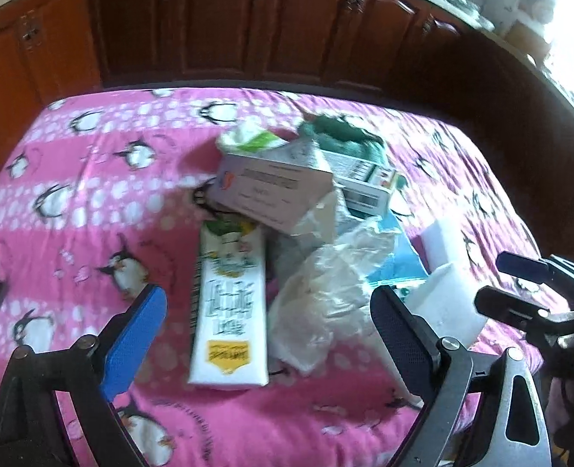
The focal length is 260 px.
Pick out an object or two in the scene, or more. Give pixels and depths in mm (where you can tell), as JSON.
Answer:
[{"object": "green-white box", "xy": [366, 182], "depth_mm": 215}, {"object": "white milk carton", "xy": [229, 302], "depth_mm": 165}, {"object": "pale cardboard box", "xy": [272, 190], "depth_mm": 187}, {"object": "pink penguin cloth", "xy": [70, 204], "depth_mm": 204}, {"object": "crumpled clear plastic bag", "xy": [327, 298]}]

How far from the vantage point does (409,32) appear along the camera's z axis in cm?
94.6

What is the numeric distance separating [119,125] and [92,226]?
0.491 feet

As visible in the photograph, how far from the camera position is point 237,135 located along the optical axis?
0.265 metres

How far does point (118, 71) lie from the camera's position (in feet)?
2.964

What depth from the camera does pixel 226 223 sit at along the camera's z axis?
0.645ft

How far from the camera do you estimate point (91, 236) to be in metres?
0.197

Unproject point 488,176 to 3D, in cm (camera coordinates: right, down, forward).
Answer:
(37.0, -9.6, 37.1)

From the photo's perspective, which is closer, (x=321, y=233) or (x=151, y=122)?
(x=321, y=233)

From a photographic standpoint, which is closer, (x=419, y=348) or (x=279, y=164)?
(x=419, y=348)

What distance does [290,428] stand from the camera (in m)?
0.132

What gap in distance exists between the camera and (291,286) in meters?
0.180

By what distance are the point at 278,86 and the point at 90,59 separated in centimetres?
95.2

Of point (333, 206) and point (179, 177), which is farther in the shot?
point (179, 177)

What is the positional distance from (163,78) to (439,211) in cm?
128.6

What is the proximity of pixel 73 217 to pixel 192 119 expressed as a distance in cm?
18.5

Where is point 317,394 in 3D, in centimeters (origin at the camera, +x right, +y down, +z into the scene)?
(2.4, 11.5, 16.4)

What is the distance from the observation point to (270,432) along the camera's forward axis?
0.128 metres
